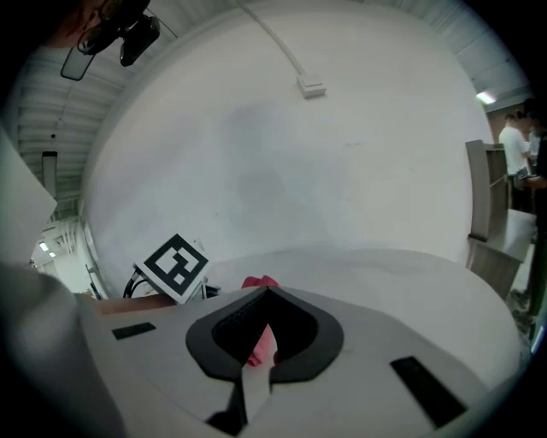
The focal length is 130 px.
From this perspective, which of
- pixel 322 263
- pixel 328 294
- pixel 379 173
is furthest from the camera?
pixel 379 173

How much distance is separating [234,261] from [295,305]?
0.489m

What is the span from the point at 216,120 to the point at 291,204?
0.453m

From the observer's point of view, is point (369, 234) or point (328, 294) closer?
point (328, 294)

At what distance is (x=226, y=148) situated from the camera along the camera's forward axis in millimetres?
440

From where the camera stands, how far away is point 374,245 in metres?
0.413

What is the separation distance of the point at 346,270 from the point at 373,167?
36.7 cm

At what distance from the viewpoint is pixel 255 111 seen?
39.5cm

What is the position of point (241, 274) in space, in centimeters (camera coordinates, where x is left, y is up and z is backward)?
(10.3, -17.7, -40.6)

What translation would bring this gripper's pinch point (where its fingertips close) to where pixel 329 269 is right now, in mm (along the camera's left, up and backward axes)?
(-152, -71, -195)

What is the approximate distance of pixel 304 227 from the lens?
0.451 m

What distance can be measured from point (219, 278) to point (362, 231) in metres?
0.541

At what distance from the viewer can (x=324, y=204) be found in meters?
0.424

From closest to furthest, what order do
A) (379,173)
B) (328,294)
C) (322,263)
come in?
(328,294), (322,263), (379,173)

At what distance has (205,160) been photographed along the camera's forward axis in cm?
46.2

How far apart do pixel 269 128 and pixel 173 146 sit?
0.459 m

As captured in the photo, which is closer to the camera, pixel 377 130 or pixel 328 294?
pixel 328 294

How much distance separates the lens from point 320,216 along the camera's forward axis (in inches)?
17.12

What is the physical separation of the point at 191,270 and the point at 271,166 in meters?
0.404

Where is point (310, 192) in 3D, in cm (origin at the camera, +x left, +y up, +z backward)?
(-13.0, 9.6, -42.5)

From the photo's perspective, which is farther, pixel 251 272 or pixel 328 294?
pixel 251 272

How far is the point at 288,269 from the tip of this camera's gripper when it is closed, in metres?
0.273

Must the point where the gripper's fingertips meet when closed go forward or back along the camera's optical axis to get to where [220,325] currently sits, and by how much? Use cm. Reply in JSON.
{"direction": "back", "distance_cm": 5.0}

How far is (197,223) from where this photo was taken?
525 mm

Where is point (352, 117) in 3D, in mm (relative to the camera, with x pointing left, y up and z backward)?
(-285, 368, -344)

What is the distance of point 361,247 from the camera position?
0.423m

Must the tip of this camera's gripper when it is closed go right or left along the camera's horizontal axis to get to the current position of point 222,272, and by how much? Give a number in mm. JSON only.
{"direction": "left", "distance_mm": 181}
